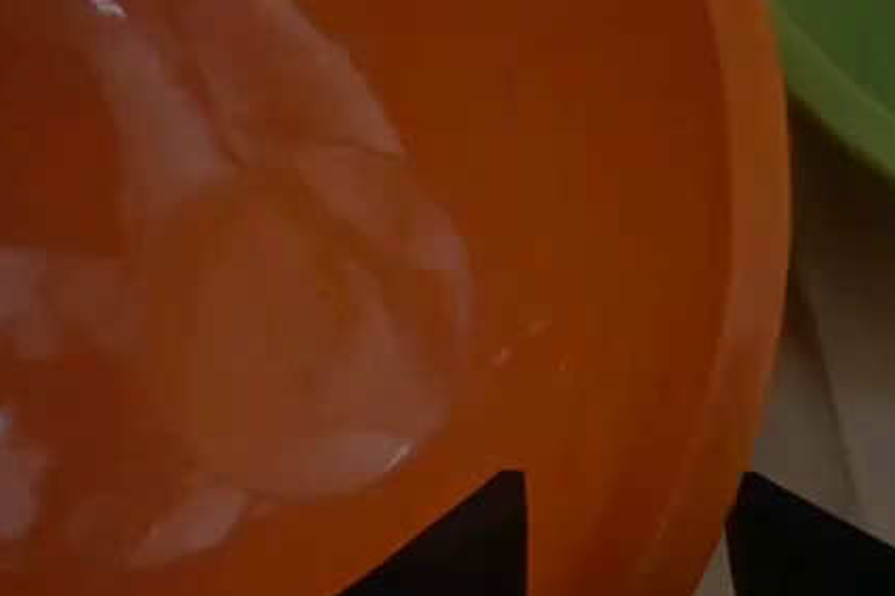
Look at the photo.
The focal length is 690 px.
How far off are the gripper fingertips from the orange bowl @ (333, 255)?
Looks like 94 mm.
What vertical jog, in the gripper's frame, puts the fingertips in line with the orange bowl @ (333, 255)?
The gripper should go 27 mm up.
